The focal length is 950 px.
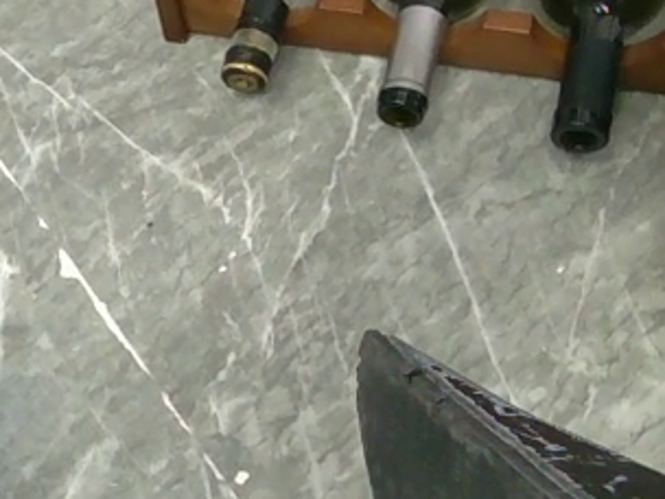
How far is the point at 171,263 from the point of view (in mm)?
541

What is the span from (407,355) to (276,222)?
42.4 centimetres

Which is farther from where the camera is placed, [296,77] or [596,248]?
[296,77]

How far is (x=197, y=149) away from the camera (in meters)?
0.584

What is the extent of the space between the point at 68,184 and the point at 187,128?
83mm

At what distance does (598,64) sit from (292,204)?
0.597 feet

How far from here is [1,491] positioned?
470 millimetres

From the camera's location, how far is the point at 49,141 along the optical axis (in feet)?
1.932

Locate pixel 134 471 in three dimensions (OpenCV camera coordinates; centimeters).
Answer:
(-10.1, 11.4, 47.7)

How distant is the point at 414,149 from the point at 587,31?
0.112 metres

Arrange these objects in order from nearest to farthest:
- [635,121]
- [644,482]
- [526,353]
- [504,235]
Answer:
[644,482] < [526,353] < [504,235] < [635,121]

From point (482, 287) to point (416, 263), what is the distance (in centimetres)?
3.6

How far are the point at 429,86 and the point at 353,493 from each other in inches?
9.28

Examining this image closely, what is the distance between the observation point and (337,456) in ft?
1.583

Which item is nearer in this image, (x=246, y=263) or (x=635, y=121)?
(x=246, y=263)

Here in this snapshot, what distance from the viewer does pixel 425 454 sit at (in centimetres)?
12.2

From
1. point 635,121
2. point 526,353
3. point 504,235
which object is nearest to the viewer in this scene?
point 526,353

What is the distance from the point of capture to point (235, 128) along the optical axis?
59.2 cm

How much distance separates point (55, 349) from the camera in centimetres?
51.3

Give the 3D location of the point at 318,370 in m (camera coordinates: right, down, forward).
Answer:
(-0.009, 0.064, 0.507)

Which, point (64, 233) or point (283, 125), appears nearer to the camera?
point (64, 233)

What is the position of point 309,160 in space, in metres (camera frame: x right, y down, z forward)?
(-0.016, -0.053, 0.577)

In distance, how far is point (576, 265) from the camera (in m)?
0.539
